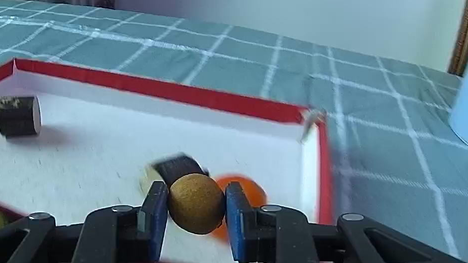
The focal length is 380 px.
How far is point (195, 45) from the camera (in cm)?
55.5
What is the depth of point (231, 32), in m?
0.638
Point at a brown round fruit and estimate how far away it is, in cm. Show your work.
Location: (195, 196)
Edges: (196, 174), (196, 233)
Size in the image = 233 - 174 = 59 px
Physical size ≈ 2.2 cm
Distance = focal length × physical size / size in the image = 380 × 2.2 / 59 = 14.2 cm
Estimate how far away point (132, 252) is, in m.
0.090
